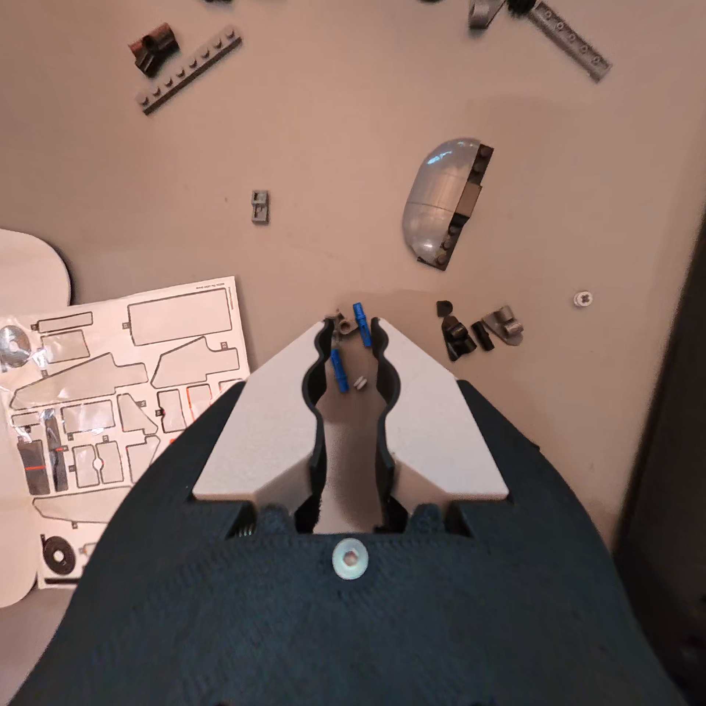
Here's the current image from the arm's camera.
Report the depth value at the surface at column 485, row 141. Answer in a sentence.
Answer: The camera sees the surface at column 485, row 141 at a depth of 15.3 centimeters.
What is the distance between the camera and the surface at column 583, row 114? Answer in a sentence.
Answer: The surface at column 583, row 114 has a depth from the camera of 15.0 centimeters.
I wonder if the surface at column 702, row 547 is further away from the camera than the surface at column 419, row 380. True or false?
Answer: true
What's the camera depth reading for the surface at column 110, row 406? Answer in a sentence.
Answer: The depth of the surface at column 110, row 406 is 16.9 centimeters.
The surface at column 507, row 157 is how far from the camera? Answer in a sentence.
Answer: Along the camera's viewing axis, the surface at column 507, row 157 is 15.3 centimeters out.
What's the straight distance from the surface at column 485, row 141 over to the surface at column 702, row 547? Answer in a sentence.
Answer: The surface at column 485, row 141 and the surface at column 702, row 547 sit about 22.6 centimeters from each other.
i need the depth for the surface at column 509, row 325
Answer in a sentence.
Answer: The depth of the surface at column 509, row 325 is 15.3 centimeters.
